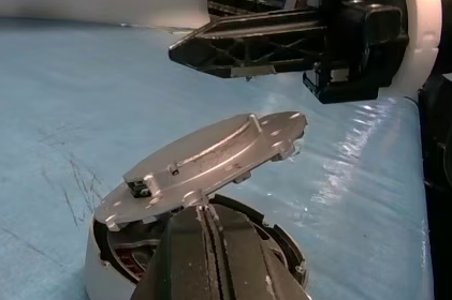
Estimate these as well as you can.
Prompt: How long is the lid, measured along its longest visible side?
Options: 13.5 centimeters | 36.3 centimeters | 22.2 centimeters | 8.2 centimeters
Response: 8.2 centimeters

